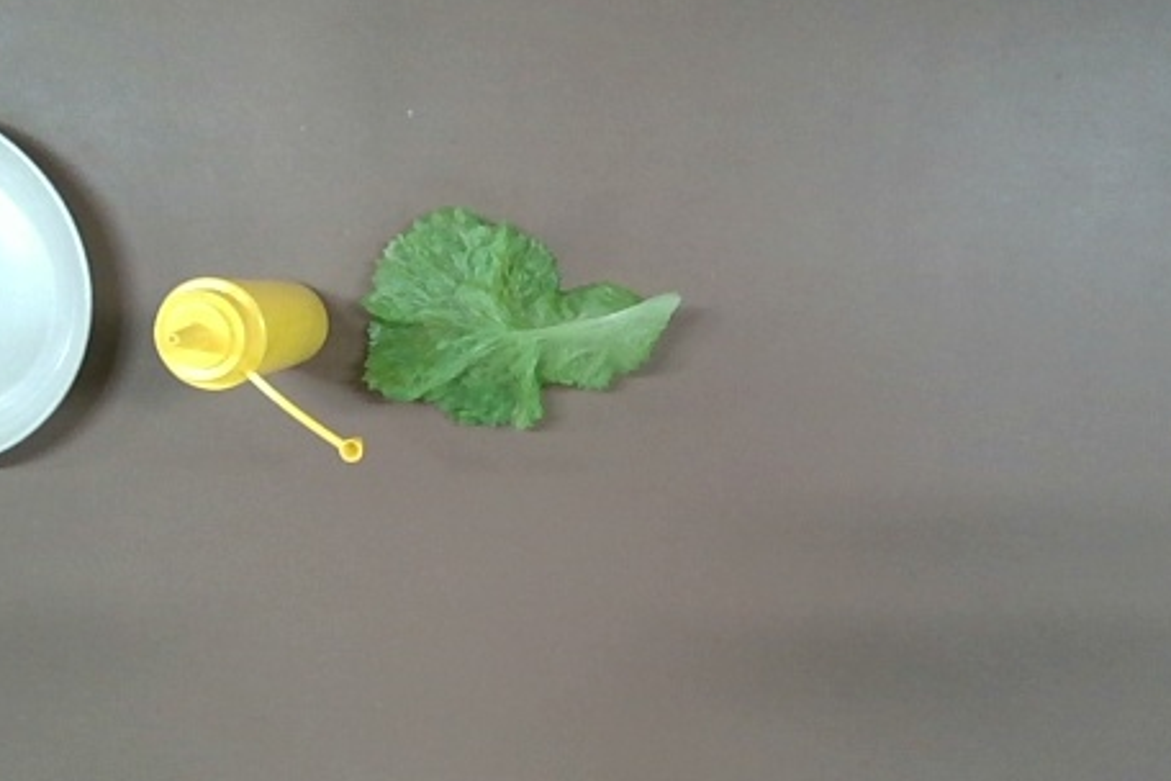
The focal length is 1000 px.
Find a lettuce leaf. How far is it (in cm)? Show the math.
Position in the image: (496, 324)
Edges: (371, 284), (628, 374)
Size in pixels = sqrt((628 - 371)^2 + (374 - 284)^2) = 272 px
Physical size: about 14.9 cm
Distance from the camera = focal length * physical size / size in pixels = 1000 * 14.9 / 272 = 54.8 cm
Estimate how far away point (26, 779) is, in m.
0.608
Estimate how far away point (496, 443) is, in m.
0.574
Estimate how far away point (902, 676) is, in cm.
60.1
